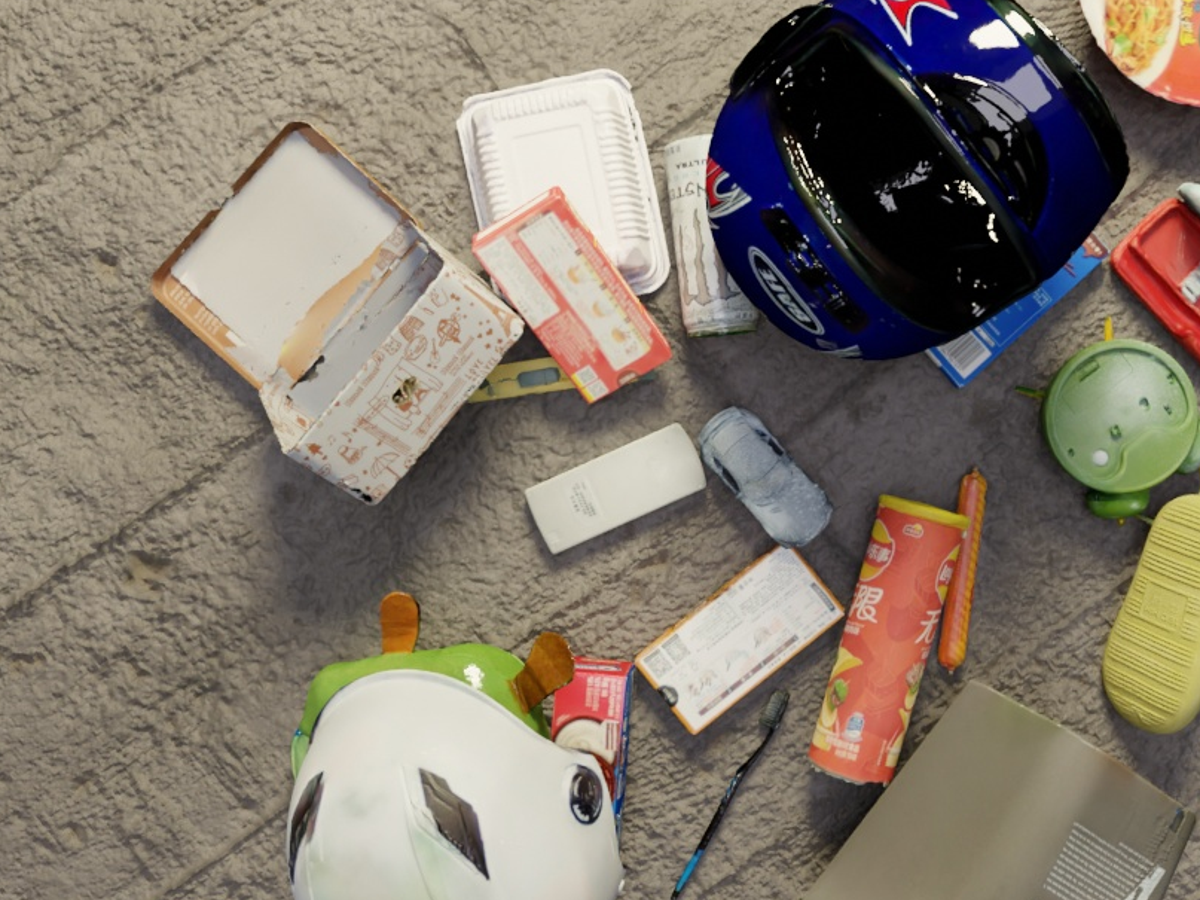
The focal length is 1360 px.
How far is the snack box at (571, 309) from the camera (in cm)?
99.5
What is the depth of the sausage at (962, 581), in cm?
106.9
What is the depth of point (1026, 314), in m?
1.042
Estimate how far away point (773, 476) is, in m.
1.024
